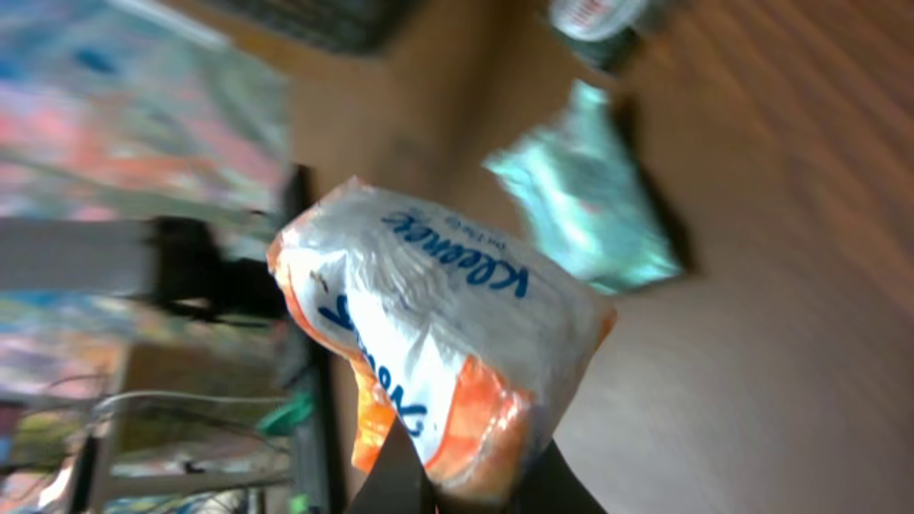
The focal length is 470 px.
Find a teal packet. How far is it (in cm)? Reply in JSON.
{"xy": [566, 172], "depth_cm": 25.4}
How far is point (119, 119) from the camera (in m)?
0.911
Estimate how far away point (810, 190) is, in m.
0.197
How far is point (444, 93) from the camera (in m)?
0.431
